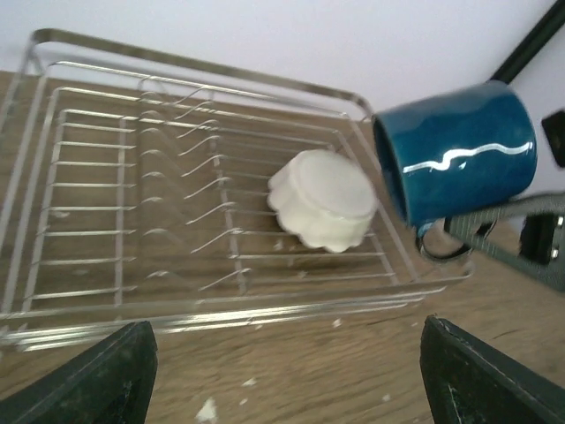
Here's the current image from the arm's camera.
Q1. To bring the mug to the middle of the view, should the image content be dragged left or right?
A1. Left.

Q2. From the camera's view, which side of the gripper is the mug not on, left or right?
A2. Left.

